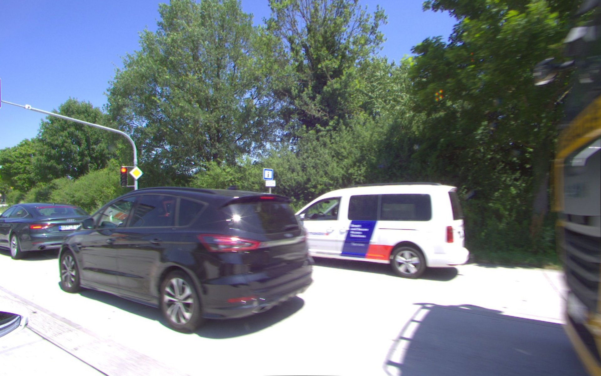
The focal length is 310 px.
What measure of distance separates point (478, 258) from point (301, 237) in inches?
250

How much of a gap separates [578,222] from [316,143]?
45.0 feet

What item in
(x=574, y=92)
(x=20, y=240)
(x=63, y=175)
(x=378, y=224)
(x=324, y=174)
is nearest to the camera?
(x=574, y=92)

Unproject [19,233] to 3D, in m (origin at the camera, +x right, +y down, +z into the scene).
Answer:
(-6.94, 0.94, 7.58)

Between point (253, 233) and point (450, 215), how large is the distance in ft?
13.4

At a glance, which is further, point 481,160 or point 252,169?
point 252,169

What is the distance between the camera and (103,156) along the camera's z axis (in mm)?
40592

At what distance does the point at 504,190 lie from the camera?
36.8ft

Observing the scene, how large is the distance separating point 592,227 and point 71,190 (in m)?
35.4

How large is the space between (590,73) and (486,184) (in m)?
10.8

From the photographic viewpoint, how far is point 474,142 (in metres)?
9.64

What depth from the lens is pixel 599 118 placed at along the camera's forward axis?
1951 millimetres

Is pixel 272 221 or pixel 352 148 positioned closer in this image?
pixel 272 221

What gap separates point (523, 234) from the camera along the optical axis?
9.51 m

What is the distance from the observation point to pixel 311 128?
18101 mm

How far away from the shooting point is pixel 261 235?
342cm

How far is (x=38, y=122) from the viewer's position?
37437mm

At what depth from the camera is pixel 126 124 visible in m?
19.9

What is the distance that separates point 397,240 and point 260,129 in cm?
1678

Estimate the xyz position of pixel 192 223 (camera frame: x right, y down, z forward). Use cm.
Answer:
(-125, 33, 357)

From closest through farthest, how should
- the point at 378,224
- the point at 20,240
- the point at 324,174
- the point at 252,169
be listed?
the point at 378,224 < the point at 20,240 < the point at 324,174 < the point at 252,169

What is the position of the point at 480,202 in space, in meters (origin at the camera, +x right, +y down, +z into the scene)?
(6.10, 0.28, 10.46)
